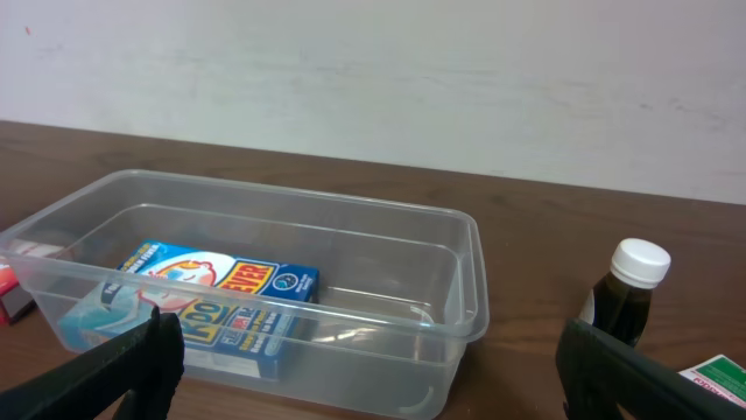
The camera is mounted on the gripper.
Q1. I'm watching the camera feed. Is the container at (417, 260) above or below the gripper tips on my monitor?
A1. Above

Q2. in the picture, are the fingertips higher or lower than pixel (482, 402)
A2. Higher

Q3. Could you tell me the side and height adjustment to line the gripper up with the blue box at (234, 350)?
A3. Left: 8.7 cm; down: 11.1 cm

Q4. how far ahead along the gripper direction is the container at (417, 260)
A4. 20.6 cm

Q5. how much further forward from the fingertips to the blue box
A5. 10.9 cm

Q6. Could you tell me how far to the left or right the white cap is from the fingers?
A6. Right: 17.1 cm

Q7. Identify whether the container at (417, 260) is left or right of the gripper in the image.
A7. Right

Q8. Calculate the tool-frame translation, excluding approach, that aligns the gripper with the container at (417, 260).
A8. Right: 4.0 cm; down: 10.5 cm

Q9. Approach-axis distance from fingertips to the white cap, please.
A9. 13.2 cm

